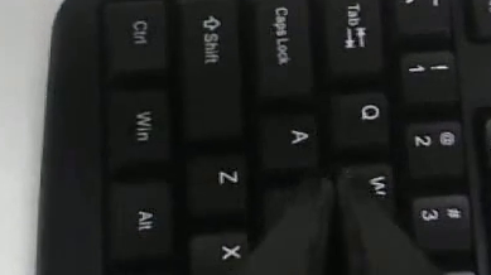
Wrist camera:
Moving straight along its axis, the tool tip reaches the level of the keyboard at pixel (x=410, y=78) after 5.1 cm.
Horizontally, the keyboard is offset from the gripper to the right.
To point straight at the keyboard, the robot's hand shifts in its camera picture up.
